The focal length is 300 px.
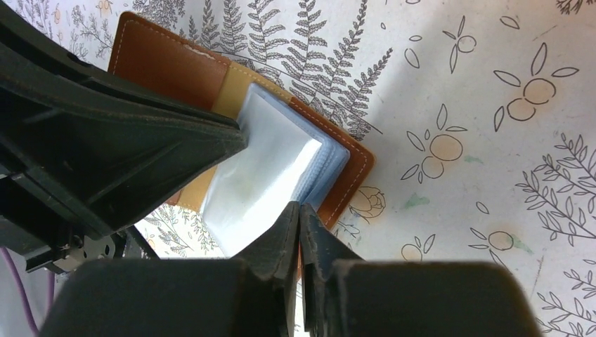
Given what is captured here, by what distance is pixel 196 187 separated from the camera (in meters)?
0.196

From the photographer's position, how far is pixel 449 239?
131 mm

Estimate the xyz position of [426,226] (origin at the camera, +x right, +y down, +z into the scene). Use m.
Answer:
(0.056, 0.024, 0.136)

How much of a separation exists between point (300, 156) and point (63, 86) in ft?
0.318

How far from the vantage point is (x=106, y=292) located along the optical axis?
0.103 feet

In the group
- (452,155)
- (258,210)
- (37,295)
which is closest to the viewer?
(452,155)

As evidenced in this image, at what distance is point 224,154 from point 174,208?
0.093 metres

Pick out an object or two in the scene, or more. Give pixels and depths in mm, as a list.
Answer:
- brown leather card holder (169,60): 161 mm

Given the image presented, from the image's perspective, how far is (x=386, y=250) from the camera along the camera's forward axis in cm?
14.7

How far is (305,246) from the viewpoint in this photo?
92 mm

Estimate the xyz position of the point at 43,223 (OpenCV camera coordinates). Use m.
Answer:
(-0.101, 0.020, 0.118)

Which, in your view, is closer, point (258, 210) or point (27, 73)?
point (27, 73)

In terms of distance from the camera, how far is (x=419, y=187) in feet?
0.444

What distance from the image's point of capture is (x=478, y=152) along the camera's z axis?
121 mm

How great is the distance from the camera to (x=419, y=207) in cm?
13.6

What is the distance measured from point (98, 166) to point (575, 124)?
0.608ft

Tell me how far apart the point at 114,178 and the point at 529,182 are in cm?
17.0

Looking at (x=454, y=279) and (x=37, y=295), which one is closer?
(x=454, y=279)
